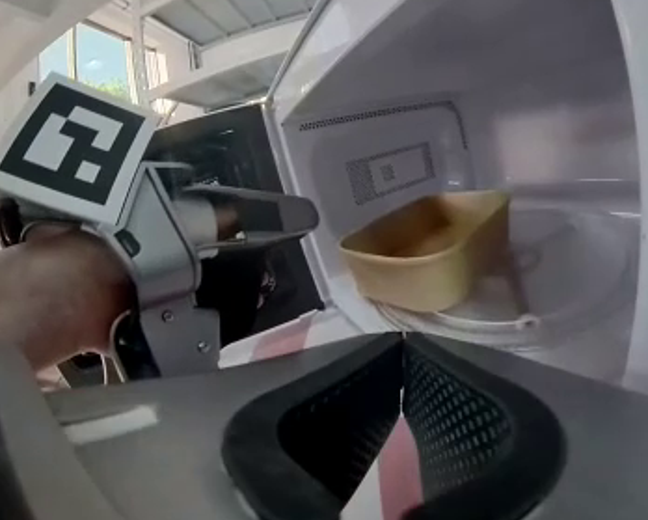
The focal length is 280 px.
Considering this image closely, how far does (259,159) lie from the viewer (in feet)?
0.918

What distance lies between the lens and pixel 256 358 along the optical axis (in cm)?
32.1

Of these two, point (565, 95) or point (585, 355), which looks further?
point (565, 95)

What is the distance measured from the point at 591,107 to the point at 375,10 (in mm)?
282

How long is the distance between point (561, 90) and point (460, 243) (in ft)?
0.785

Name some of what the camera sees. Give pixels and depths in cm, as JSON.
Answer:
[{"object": "yellow container", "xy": [425, 245], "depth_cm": 28.7}]

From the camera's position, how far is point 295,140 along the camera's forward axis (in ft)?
0.888

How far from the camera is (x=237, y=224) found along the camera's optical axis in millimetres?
166

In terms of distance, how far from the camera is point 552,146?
0.244 metres

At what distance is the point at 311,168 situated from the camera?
11.19 inches

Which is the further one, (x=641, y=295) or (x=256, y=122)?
(x=256, y=122)

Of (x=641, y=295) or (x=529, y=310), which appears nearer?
(x=641, y=295)

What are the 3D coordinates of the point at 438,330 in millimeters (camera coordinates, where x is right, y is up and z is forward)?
(75, -51, 182)

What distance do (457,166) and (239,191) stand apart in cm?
31.8

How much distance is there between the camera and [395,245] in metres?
0.278

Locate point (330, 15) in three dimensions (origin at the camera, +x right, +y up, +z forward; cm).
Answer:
(-0.4, 11.5, 10.6)

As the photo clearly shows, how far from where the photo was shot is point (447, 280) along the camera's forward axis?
0.570 ft

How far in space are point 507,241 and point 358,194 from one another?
7.20 inches
